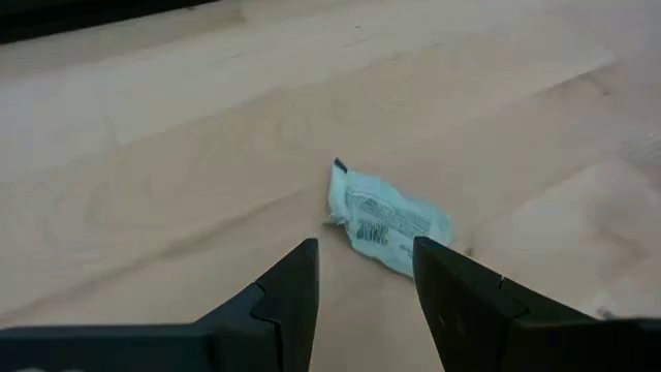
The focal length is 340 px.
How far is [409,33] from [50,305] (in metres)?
0.197

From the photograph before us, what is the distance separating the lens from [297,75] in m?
0.160

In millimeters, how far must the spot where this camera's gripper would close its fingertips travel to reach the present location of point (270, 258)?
37

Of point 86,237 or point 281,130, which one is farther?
point 281,130

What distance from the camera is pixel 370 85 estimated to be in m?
0.164

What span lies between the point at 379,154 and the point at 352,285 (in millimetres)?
58

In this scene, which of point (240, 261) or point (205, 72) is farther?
point (205, 72)

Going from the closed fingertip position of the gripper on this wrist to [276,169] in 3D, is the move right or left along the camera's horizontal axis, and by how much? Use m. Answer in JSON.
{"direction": "left", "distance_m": 0.034}

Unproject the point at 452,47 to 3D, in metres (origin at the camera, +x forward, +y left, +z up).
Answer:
(0.184, -0.066, 0.079)

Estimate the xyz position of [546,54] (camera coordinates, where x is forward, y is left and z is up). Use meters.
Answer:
(0.193, -0.125, 0.079)

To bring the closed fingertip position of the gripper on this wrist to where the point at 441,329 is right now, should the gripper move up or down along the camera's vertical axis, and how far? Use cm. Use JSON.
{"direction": "down", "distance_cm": 1.7}

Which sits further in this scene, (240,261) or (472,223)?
(472,223)

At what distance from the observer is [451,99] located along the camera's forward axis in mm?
168

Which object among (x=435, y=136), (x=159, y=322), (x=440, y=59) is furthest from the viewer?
(x=440, y=59)

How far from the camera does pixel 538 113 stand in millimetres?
173

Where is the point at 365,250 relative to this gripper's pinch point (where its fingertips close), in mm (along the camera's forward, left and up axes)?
(20, -2, -4)

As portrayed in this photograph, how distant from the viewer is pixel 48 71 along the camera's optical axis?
141mm

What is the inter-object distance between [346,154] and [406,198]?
0.032m

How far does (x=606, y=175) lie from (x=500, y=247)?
3.01 inches

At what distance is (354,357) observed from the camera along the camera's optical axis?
0.374 ft

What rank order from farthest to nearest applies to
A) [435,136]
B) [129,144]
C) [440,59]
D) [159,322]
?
[440,59]
[435,136]
[129,144]
[159,322]

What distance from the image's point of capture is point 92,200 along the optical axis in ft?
0.400

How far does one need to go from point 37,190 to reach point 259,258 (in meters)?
0.085

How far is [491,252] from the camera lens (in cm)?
13.7

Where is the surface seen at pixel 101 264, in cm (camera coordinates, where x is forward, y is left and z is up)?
(11.4, 8.0, -2.6)

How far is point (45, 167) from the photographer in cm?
12.4
